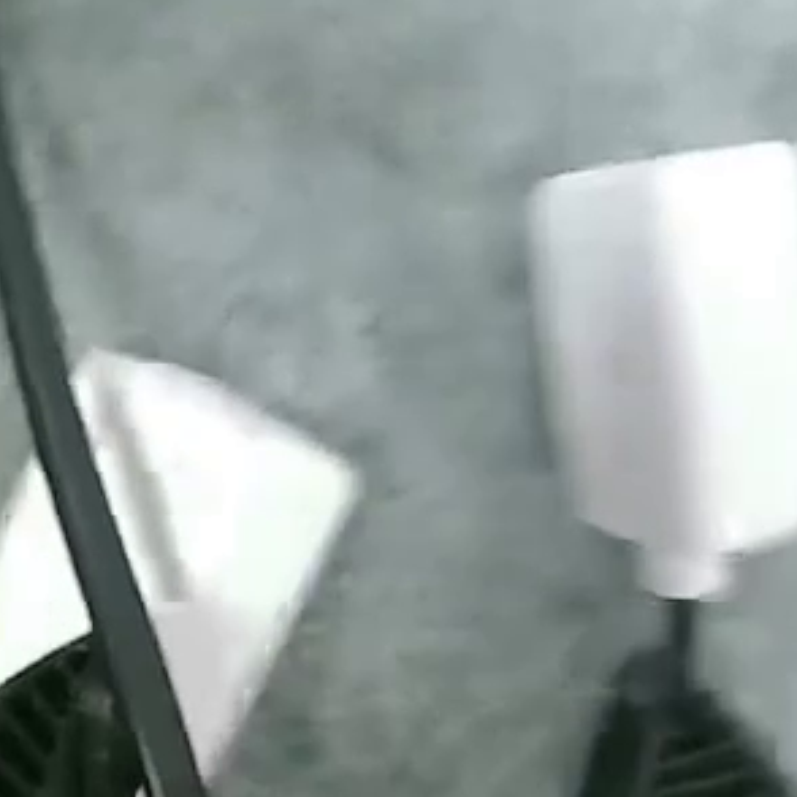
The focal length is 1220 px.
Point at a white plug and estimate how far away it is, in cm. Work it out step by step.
Position in the image: (676, 261)
Opposite edges: (670, 155), (695, 599)
Size in the image = √((695 − 670)² + (599 − 155)²) = 445 px
Actual size ≈ 5.6 cm
Distance from the camera = focal length × actual size / size in the image = 1220 × 5.6 / 445 = 15.4 cm
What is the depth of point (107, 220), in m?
0.151
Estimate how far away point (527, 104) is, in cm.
16.4
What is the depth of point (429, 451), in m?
0.165
